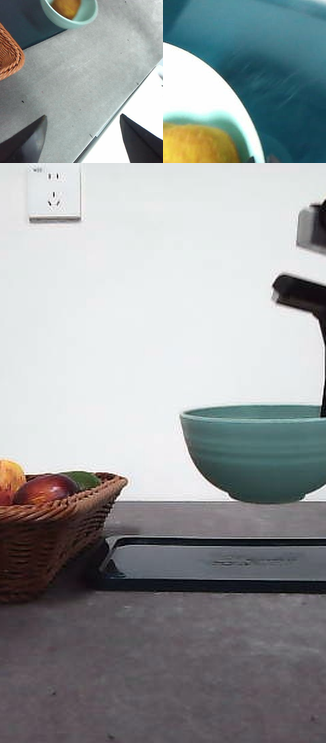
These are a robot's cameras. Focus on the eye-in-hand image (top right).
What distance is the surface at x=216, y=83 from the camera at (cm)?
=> 10.8 cm.
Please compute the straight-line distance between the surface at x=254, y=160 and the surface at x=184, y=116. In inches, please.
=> 2.2 in.
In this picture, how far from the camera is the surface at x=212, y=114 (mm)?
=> 146 mm.
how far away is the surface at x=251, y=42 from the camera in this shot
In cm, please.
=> 25.9 cm.
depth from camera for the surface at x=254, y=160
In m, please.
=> 0.114 m.
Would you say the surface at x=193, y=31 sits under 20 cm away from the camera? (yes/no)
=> No.
